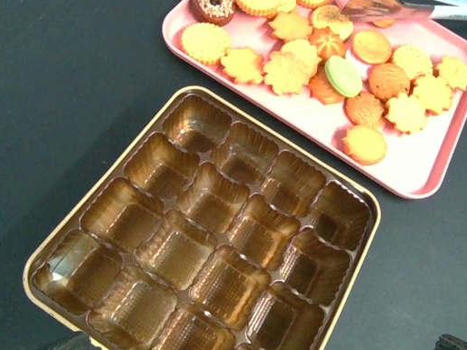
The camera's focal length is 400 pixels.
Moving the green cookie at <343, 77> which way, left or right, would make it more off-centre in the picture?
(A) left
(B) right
(B) right
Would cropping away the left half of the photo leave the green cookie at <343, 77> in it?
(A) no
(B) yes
(B) yes
